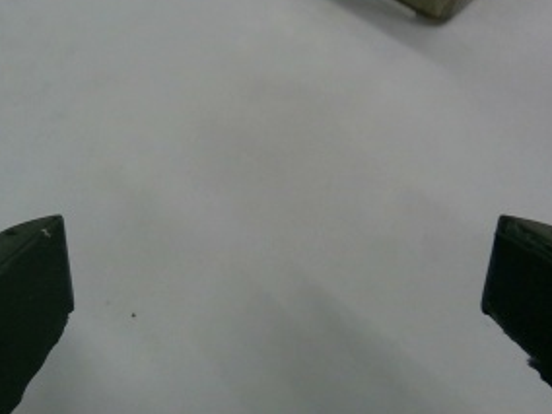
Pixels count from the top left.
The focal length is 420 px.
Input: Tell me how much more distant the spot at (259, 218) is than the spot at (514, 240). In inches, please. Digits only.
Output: 2.7
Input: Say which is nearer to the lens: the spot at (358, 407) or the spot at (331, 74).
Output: spot at (358, 407)
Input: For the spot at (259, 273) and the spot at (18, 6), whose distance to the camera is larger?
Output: spot at (18, 6)
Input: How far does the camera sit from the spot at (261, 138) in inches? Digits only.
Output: 6.6
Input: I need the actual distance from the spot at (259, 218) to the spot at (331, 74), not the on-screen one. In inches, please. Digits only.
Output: 3.0
